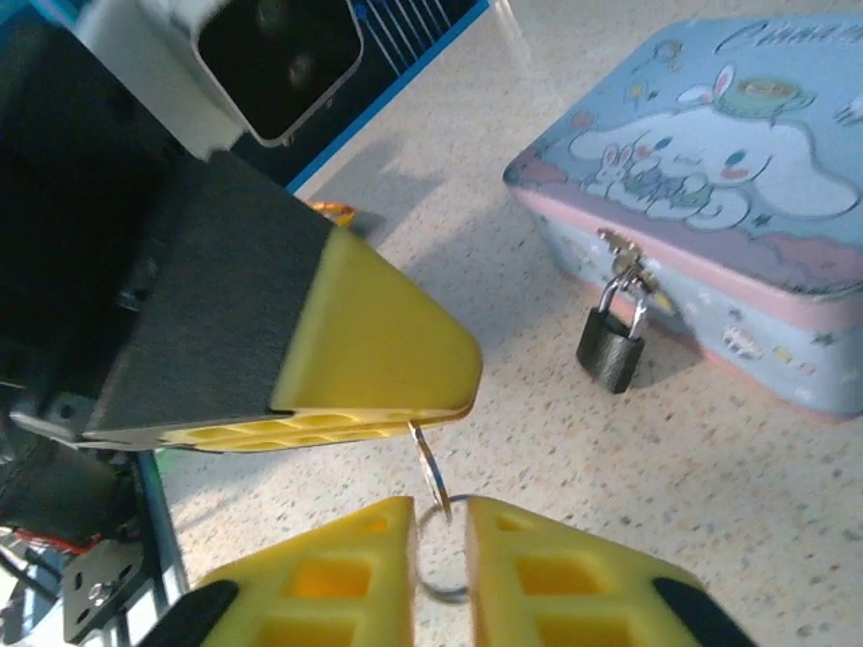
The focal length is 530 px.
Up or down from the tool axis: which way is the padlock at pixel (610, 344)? down
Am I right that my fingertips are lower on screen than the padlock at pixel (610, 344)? yes
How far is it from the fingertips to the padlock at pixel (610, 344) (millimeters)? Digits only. 160
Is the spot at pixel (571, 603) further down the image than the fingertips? yes
